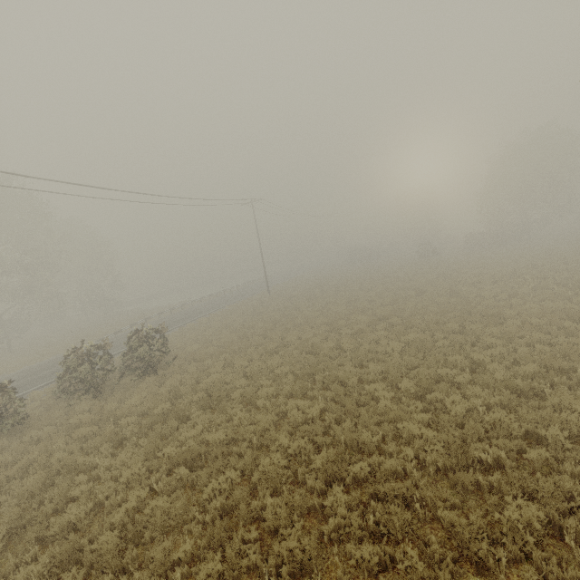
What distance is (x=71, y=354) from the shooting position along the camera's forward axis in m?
14.4

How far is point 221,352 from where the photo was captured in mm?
16625

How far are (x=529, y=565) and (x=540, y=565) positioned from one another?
249mm

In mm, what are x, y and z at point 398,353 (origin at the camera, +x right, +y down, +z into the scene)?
(4563, 2692, 12219)

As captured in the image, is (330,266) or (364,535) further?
(330,266)

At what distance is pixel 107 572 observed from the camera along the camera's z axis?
18.2 ft

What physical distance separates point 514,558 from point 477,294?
18055mm

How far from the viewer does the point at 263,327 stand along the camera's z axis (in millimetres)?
20156

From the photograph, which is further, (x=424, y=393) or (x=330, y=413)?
(x=424, y=393)

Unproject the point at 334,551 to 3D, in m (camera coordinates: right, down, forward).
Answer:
(0.76, 4.44, 4.93)

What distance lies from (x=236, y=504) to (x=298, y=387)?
4783 millimetres

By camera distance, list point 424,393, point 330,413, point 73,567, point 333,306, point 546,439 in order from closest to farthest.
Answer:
point 73,567 → point 546,439 → point 330,413 → point 424,393 → point 333,306

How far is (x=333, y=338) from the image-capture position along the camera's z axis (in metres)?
16.3

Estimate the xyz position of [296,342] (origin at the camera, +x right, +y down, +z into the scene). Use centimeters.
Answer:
(39, 299, 1666)

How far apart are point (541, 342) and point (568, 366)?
222cm

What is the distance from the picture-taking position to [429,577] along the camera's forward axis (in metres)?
4.57

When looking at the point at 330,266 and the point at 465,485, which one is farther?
the point at 330,266

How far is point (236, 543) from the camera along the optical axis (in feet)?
18.0

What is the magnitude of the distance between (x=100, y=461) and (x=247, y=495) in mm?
5482

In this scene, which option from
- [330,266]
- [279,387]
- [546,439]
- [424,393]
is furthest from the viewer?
[330,266]
